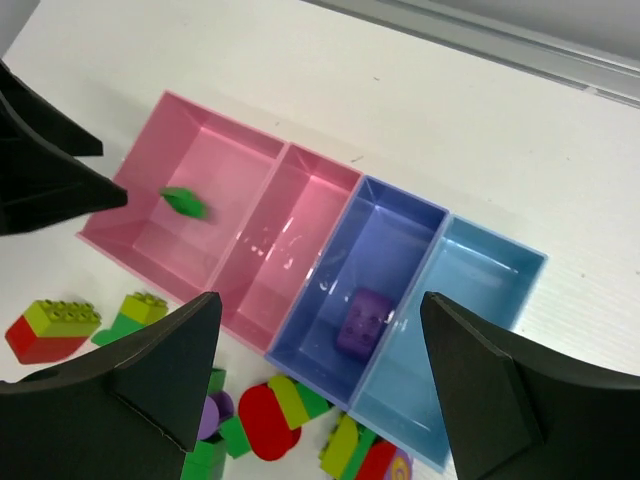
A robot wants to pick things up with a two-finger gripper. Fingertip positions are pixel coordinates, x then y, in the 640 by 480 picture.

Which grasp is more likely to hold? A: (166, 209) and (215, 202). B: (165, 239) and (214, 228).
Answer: A

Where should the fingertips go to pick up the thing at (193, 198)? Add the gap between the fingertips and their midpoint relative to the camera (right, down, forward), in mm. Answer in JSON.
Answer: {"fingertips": [[184, 226], [196, 185]], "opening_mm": 46, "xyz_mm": [-144, -41, 413]}

